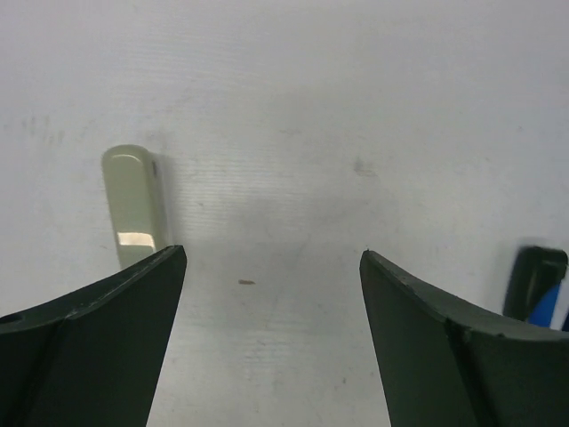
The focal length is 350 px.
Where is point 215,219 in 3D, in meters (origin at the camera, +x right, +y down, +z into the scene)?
(-0.052, 0.001, 0.271)

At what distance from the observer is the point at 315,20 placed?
27.5cm

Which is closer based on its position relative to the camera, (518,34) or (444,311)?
(444,311)

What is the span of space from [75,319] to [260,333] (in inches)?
8.44

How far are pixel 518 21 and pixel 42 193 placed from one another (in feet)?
1.334

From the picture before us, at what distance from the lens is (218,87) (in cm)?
27.0

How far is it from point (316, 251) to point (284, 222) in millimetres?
34

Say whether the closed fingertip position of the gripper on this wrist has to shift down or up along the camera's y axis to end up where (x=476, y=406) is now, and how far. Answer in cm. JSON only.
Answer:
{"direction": "down", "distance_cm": 1.7}

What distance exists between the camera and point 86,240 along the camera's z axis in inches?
10.36

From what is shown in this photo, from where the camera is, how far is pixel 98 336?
0.082 metres

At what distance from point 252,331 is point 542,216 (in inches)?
10.29

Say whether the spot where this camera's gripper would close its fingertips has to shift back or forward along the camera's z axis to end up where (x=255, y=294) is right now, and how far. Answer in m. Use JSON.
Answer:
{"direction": "forward", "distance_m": 0.125}

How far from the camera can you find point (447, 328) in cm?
7.1

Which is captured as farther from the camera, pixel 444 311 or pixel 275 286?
pixel 275 286

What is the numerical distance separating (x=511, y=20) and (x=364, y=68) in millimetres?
135

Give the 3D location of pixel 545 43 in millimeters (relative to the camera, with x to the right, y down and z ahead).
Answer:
(222, -147, 292)

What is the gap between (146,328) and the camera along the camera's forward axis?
0.111 meters

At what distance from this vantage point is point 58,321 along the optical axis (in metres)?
0.071

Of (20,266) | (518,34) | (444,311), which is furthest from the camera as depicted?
(518,34)

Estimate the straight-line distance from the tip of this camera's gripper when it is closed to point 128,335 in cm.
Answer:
6.6

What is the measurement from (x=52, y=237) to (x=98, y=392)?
0.222m

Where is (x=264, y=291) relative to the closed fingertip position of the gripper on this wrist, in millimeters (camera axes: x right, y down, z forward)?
(-9, 41, 126)

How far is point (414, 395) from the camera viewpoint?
8.7 cm

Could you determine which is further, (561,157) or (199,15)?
(561,157)

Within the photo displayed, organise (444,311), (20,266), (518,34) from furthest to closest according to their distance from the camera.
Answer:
(518,34) > (20,266) > (444,311)

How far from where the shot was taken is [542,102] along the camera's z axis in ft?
0.959

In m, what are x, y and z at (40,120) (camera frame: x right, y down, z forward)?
(-0.182, -0.073, 0.259)
